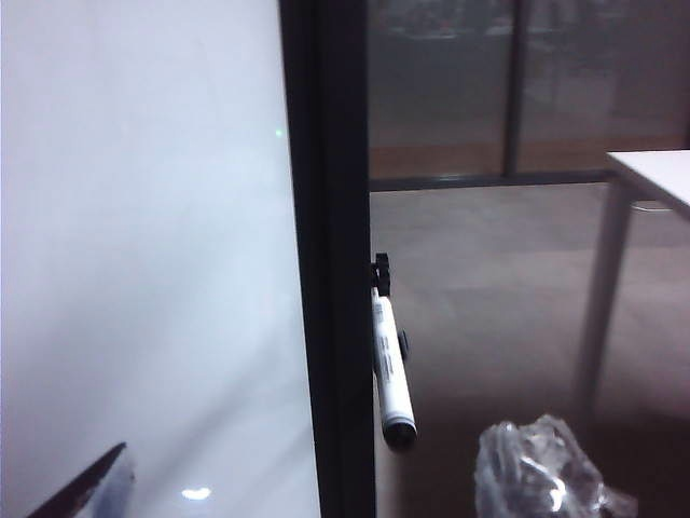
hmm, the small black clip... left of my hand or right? right
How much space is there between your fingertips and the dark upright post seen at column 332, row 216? 0.149 m
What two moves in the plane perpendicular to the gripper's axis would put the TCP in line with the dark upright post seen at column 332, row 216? left: 0.003 m, then down: 0.024 m
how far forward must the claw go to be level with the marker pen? 0.126 m
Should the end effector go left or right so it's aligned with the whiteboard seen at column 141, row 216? left
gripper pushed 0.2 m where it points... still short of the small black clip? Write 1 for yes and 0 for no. 0
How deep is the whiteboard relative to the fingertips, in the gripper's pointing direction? 0.154 m
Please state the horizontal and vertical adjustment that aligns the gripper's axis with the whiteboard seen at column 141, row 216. left: 0.098 m, then down: 0.028 m
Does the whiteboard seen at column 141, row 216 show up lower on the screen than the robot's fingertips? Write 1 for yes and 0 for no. 0
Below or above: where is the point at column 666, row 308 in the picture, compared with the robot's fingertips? above
